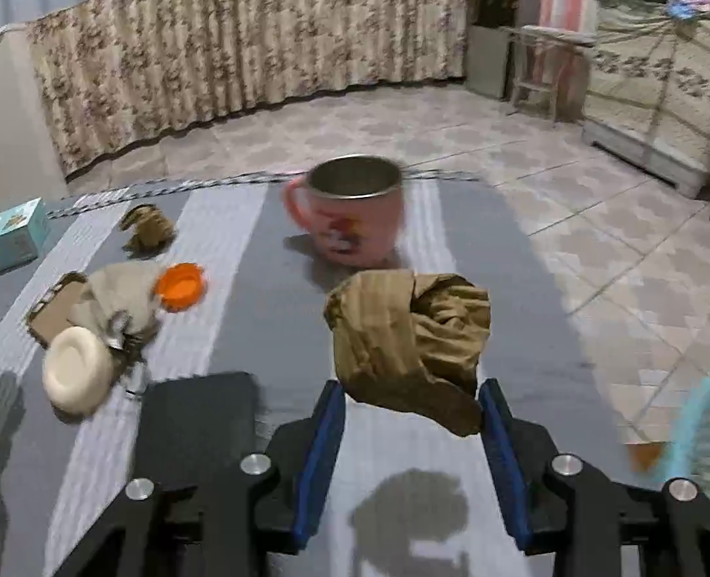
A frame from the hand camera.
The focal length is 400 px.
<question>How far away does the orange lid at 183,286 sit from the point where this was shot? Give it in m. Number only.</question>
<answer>0.299</answer>
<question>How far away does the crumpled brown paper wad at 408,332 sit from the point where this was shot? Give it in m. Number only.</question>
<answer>0.109</answer>
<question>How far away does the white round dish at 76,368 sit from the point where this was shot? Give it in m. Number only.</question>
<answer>0.220</answer>
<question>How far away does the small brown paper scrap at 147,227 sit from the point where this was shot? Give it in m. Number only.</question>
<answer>0.338</answer>
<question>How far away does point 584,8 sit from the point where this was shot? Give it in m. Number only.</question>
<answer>1.748</answer>
